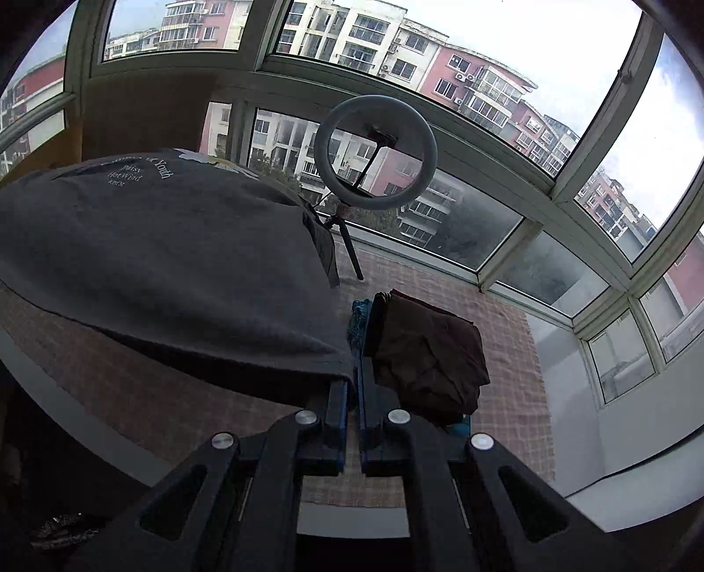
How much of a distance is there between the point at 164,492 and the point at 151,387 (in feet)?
1.461

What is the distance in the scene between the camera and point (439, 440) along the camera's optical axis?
6.7 centimetres

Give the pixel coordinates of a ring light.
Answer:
[375, 152]

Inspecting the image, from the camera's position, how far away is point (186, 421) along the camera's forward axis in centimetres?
35.2

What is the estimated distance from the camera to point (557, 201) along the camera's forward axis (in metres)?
0.349

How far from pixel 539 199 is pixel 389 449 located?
47.2 centimetres

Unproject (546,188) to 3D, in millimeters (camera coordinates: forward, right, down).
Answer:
(356, 334, -182)

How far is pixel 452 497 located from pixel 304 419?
50 mm

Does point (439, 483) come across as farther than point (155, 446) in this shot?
No

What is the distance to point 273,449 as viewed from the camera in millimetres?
64

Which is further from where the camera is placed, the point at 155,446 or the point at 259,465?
the point at 155,446

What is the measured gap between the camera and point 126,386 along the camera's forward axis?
0.331 m

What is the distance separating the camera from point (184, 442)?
32.8 centimetres

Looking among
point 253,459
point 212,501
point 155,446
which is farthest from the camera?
point 155,446

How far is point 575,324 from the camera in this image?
70.1 centimetres

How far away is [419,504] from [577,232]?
1.836ft

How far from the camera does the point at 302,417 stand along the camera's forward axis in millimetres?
80

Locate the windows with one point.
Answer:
[459,64]

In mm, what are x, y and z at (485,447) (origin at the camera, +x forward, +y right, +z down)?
(62, 38, 44)
